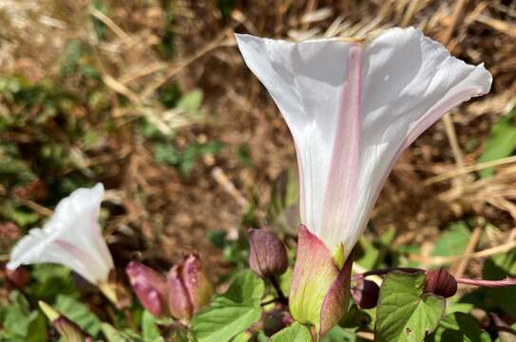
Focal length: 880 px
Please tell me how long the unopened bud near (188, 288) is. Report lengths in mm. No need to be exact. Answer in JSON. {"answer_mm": 17}
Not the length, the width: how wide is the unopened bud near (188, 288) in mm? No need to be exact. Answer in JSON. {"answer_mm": 12}
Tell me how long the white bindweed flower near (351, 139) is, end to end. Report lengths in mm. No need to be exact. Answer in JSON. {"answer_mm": 63}
